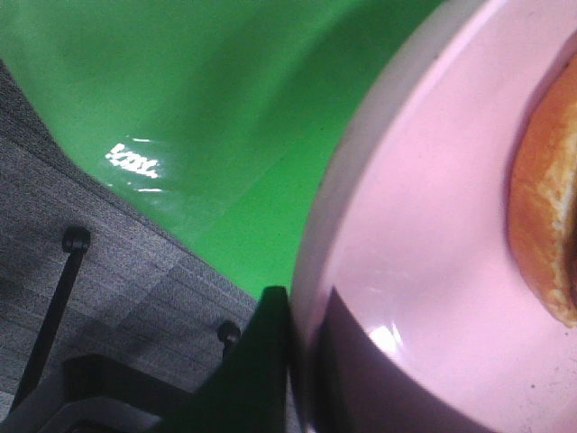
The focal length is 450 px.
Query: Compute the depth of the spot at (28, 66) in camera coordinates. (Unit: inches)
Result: 6.0 in
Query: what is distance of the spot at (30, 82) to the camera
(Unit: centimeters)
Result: 15.6 cm
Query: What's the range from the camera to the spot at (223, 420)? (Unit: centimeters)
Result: 6.1 cm
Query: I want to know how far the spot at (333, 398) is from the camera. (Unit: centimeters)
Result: 7.0 cm
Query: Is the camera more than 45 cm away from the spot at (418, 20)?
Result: No
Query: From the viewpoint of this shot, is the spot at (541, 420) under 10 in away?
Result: Yes
